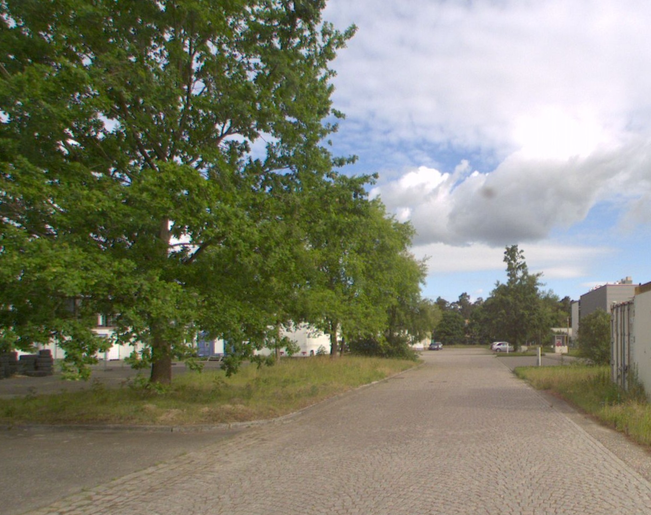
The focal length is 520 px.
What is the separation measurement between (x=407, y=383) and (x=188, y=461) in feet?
43.6

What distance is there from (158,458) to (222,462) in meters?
1.00

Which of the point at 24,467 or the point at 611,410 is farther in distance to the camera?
the point at 611,410

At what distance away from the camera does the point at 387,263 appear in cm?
2967

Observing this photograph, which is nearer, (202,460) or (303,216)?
(202,460)

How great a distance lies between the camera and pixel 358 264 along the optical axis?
2782 centimetres

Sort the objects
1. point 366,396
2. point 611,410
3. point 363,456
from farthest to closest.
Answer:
1. point 366,396
2. point 611,410
3. point 363,456

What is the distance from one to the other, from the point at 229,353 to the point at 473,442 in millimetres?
7352

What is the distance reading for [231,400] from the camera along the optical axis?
1212 cm

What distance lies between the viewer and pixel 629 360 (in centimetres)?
1135

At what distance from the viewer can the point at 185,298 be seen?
421 inches

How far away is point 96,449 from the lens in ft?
27.6

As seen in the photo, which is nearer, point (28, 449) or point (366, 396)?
point (28, 449)

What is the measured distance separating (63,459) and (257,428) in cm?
316

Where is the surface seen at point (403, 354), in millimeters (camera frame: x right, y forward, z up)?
(5598, 36607, -6732)

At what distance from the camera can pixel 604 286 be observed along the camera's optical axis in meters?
61.0

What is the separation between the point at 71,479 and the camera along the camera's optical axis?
671 centimetres

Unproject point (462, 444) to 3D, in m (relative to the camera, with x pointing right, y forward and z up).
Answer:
(1.94, 7.00, -2.63)

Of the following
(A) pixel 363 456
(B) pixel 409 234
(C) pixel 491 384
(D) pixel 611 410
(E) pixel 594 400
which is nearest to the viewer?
(A) pixel 363 456

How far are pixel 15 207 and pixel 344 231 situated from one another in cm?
602

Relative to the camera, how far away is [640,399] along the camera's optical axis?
30.2ft

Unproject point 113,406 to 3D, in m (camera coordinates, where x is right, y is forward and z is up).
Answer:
(-4.11, 11.94, -3.06)

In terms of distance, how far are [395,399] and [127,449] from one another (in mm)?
7192
